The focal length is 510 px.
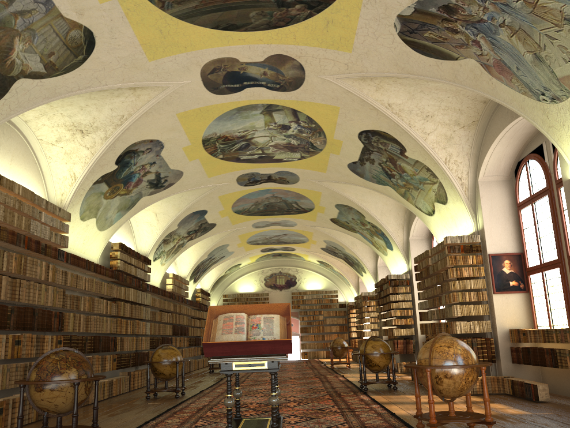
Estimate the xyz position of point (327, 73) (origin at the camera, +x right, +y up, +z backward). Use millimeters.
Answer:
(959, 3197, -11729)

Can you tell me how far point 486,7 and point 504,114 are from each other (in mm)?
4076

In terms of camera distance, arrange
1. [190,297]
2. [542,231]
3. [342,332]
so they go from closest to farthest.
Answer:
[542,231]
[190,297]
[342,332]

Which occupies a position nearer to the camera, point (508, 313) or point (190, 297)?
point (508, 313)

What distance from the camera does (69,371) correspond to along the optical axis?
739 cm

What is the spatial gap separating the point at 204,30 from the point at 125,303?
10.5 m

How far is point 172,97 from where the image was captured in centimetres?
1236

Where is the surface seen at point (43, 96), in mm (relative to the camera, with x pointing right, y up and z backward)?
(-4719, 2301, -10020)

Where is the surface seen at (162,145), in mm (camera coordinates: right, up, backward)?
(-3470, 1953, -14543)

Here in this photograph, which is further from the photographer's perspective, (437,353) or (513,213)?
(513,213)

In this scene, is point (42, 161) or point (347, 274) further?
point (347, 274)

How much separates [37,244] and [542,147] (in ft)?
38.1

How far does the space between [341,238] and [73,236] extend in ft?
53.4

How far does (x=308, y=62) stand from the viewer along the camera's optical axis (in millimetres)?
11405

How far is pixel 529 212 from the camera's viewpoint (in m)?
12.4

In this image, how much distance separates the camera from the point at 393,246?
21597mm

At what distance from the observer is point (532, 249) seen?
12.3 m

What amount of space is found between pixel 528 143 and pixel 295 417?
8399mm

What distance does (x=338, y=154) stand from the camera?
53.7 ft

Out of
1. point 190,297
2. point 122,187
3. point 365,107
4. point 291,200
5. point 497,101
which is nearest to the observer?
point 497,101

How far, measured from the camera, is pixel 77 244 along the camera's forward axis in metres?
14.8

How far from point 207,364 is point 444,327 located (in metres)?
20.7

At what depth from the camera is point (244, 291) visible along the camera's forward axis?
3819 cm
